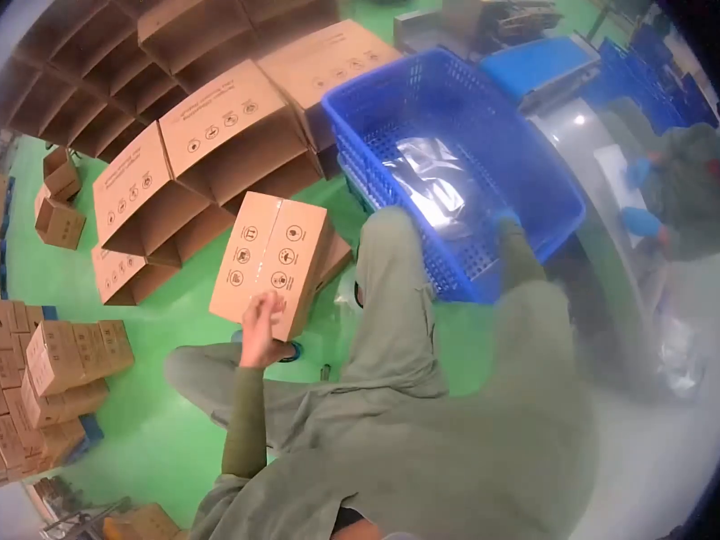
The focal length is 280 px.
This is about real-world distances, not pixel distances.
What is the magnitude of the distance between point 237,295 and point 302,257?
20.9 cm

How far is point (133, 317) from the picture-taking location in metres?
1.059

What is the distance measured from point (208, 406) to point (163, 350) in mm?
751

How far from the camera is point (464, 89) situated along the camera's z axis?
2.067 feet

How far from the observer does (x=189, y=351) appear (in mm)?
519

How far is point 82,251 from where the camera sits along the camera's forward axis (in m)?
1.205

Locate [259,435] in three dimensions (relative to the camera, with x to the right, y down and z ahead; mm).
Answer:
(-166, 281, 387)

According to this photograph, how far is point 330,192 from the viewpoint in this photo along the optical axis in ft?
4.279

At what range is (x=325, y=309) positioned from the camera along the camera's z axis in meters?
1.057

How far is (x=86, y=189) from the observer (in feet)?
3.311

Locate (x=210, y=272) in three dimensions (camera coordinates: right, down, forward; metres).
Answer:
(-0.658, 0.008, 1.095)

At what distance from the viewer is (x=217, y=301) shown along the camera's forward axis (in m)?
0.707

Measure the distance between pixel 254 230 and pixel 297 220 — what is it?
0.123m

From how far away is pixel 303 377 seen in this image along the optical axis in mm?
924

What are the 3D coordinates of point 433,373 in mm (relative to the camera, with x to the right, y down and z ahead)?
(160, 216, 543)
